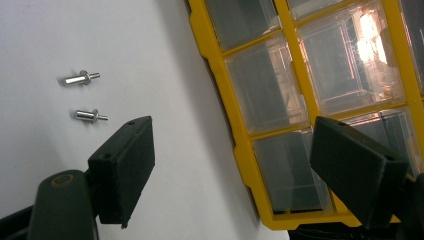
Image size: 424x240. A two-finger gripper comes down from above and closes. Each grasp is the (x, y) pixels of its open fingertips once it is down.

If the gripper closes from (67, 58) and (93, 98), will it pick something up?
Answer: Yes

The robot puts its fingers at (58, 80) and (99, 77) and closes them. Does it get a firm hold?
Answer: No

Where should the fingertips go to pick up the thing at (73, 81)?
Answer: [[65, 56], [94, 100]]

